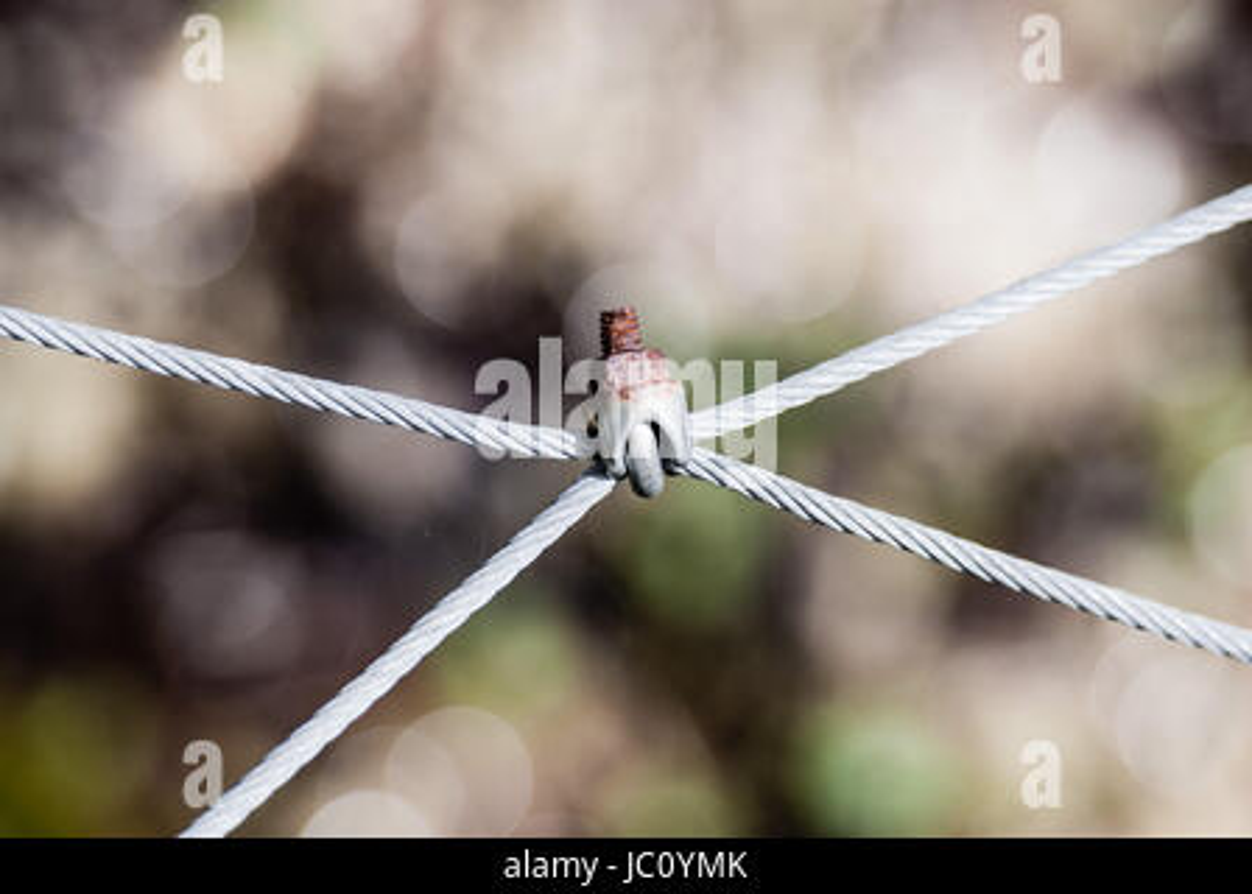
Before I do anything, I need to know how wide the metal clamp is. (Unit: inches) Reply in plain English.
Close to 0.9 inches.
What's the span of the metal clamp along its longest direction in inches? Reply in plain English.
It's about 1.8 inches long.
